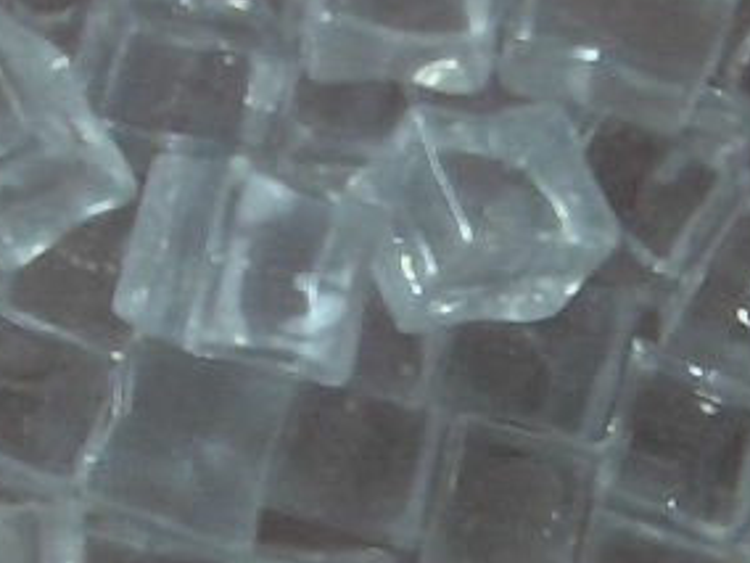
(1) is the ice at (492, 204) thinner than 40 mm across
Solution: Yes
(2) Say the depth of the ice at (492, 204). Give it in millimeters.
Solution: 145 mm
